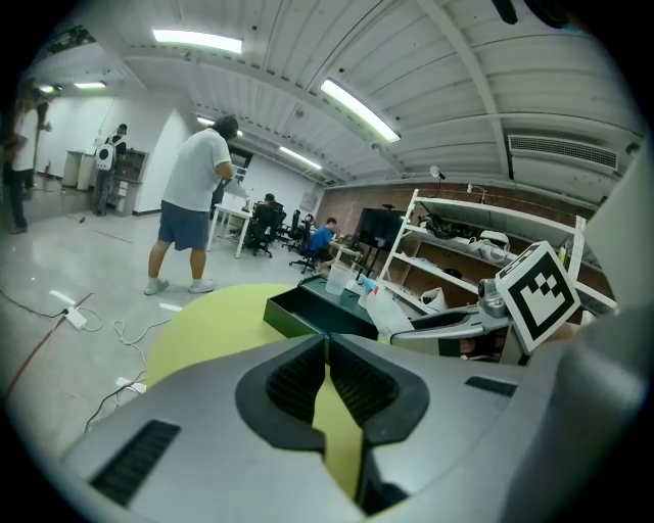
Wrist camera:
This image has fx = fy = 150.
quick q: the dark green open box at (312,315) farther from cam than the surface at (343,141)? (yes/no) No.
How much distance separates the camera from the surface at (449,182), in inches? About 90 in.
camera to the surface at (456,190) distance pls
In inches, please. About 85 in.
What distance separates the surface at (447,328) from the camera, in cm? About 13 cm.
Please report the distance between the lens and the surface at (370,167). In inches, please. About 153 in.
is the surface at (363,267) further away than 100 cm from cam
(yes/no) Yes.
